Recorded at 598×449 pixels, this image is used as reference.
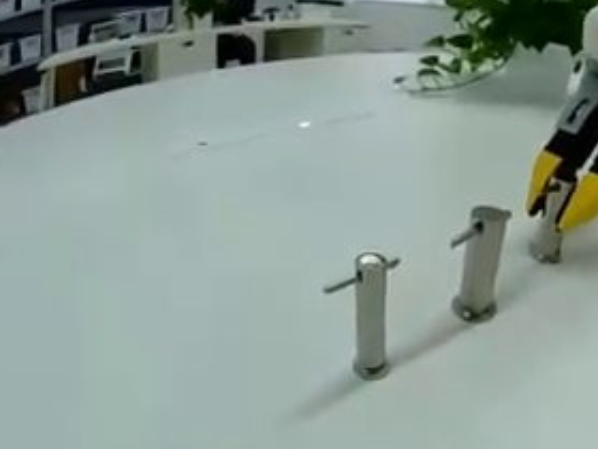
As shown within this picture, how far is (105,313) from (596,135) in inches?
14.32

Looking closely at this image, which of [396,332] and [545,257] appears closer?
[396,332]

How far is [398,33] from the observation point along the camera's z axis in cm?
351.7

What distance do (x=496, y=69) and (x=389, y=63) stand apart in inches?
15.42

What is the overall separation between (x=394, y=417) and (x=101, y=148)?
547 millimetres

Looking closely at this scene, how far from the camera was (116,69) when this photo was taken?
13.242 ft

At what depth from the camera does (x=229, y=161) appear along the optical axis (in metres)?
0.492

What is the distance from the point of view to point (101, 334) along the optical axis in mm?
258

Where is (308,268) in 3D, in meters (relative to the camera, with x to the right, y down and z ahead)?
(0.006, 0.029, 0.304)

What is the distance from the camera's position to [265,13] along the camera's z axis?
3.645 m

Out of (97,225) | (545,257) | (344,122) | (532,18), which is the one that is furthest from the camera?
(532,18)

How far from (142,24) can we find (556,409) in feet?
16.999

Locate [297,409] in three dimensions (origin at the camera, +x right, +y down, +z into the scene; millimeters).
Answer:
(-5, 84, 200)

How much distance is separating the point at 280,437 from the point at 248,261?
14.5cm

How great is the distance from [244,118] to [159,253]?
0.355 metres

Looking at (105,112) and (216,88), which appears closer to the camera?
(105,112)

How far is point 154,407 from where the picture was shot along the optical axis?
20.7 cm

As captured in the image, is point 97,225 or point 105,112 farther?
point 105,112

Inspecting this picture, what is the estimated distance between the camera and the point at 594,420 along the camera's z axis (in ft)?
0.544

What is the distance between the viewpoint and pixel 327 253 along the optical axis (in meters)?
0.318

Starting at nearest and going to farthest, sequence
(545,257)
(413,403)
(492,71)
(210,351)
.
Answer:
(413,403) < (210,351) < (545,257) < (492,71)

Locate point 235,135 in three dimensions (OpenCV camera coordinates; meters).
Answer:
(-0.086, -0.112, 0.576)

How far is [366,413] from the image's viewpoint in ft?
0.635
